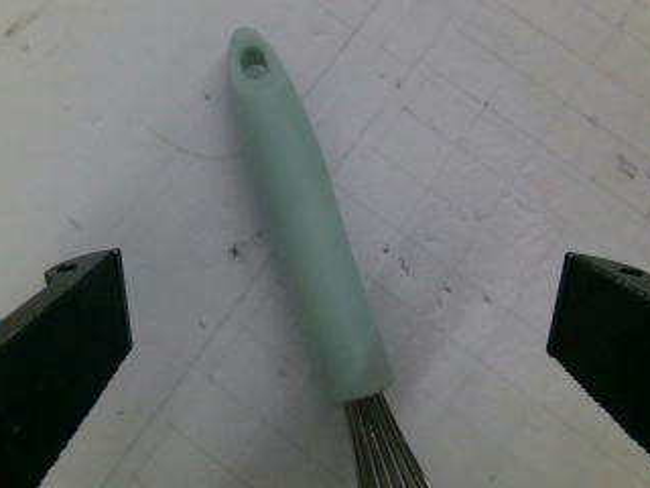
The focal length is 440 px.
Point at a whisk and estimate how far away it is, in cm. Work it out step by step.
Position in the image: (287, 167)
Edges: (282, 273), (350, 251)
Apparent size = √((350 - 282)² + (273 - 251)²) = 71 px
True size ≈ 2.2 cm
Depth = focal length · true size / apparent size = 440 · 2.2 / 71 = 13.6 cm
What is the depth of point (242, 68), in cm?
14.8
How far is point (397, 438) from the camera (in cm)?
14.5
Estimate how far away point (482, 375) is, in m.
0.15
